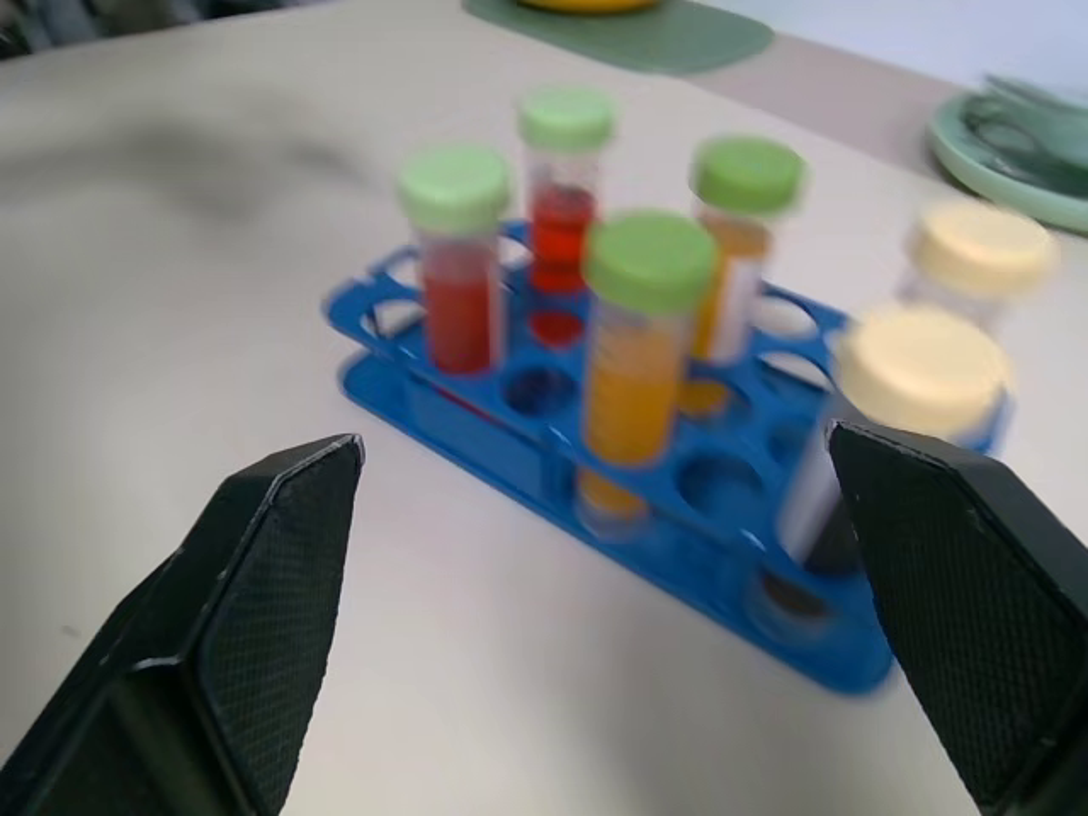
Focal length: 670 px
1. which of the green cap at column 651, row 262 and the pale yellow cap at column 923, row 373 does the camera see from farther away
green cap
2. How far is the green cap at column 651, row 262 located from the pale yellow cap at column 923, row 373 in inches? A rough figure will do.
3
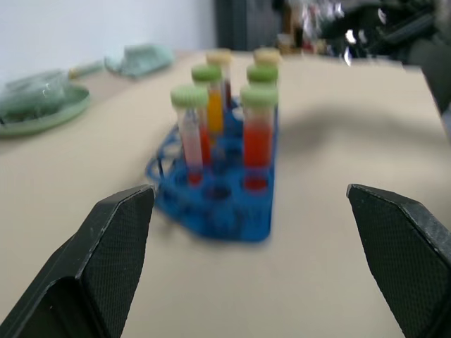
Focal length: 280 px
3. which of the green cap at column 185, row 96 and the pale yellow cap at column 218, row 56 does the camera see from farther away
pale yellow cap
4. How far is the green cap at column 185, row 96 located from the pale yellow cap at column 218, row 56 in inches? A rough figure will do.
6
